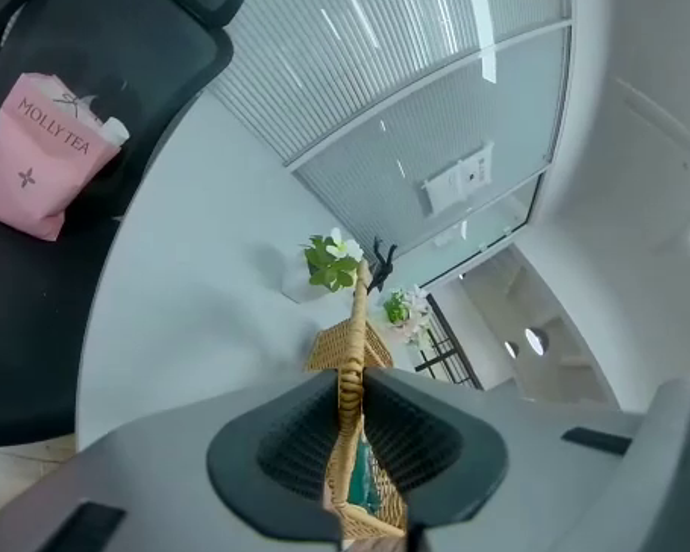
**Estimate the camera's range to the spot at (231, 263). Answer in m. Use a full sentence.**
The camera sees the spot at (231, 263) at a depth of 0.305 m.

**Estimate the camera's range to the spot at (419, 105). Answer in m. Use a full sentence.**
The camera sees the spot at (419, 105) at a depth of 0.773 m.

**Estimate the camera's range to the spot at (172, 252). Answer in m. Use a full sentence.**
The camera sees the spot at (172, 252) at a depth of 0.219 m.

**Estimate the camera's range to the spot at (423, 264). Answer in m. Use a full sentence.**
The camera sees the spot at (423, 264) at a depth of 2.043 m.

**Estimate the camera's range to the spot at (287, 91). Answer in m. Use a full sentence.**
The camera sees the spot at (287, 91) at a depth of 0.603 m.

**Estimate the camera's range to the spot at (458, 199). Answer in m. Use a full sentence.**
The camera sees the spot at (458, 199) at a depth of 1.357 m.

